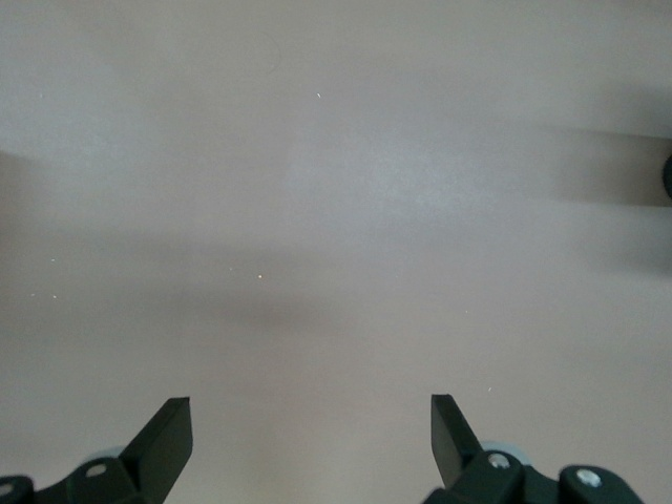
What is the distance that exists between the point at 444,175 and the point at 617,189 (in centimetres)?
25.6

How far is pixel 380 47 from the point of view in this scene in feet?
1.87

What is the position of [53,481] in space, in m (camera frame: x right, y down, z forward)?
(-0.454, 0.362, 0.641)

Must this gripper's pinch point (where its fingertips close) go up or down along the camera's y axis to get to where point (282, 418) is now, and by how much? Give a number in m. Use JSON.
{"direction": "down", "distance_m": 0.196}

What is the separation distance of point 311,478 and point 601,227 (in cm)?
58.7

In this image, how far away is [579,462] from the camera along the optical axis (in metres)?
0.64

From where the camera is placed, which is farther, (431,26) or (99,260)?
(99,260)

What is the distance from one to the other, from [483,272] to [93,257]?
0.58m

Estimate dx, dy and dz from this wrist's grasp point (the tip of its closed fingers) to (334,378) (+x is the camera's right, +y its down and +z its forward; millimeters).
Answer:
(4, 132, 458)

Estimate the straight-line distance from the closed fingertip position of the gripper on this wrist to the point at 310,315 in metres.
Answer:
0.45

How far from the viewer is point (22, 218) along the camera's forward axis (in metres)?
0.59

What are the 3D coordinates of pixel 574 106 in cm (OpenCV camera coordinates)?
(33.9, -21.1, 57.7)

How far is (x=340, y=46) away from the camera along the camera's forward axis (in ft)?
1.87

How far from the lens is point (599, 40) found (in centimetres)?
56.7

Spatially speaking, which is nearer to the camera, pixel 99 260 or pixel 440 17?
pixel 440 17

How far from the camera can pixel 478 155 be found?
0.58 meters

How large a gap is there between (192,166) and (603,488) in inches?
23.37

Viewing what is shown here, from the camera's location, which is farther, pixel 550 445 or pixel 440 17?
pixel 550 445

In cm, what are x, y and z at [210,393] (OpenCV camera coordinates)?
(-19.8, 21.6, 62.5)

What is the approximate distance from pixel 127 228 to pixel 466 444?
0.60 metres

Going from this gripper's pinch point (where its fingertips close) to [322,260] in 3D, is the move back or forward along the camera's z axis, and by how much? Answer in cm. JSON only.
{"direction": "forward", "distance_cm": 43.9}

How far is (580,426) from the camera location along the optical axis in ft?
2.07

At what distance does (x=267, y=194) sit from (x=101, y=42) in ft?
1.03

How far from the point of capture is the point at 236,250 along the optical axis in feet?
1.97

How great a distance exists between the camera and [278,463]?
0.64 m
